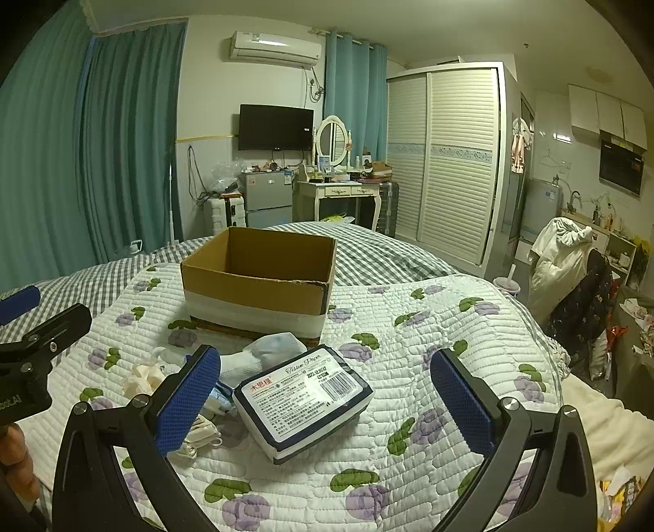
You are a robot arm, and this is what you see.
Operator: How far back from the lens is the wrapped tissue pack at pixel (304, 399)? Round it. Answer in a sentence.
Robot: That's 21 cm.
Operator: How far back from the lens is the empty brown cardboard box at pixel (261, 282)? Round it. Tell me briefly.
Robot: Roughly 31 cm.
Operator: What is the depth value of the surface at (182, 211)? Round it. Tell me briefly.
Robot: Close to 187 cm.
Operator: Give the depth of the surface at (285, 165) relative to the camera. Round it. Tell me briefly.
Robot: Roughly 221 cm.
